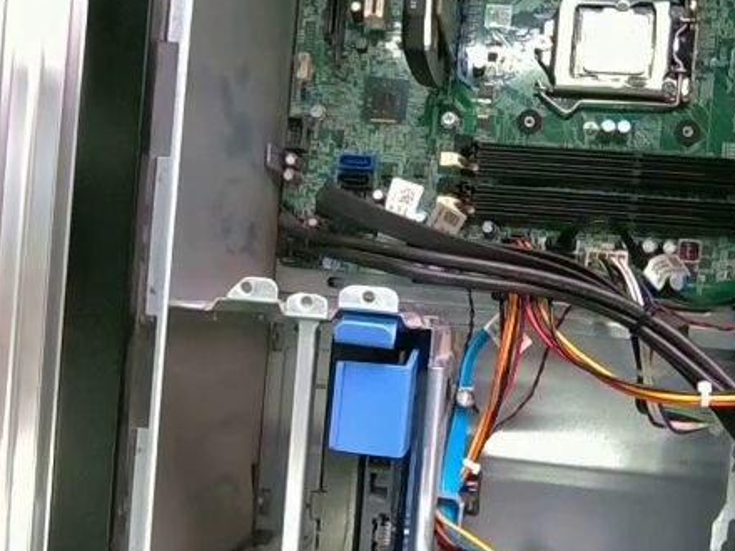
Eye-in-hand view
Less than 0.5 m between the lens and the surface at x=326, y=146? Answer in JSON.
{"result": true}
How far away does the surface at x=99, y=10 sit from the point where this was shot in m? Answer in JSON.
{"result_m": 0.192}
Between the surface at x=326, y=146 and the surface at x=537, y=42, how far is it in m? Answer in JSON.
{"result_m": 0.115}
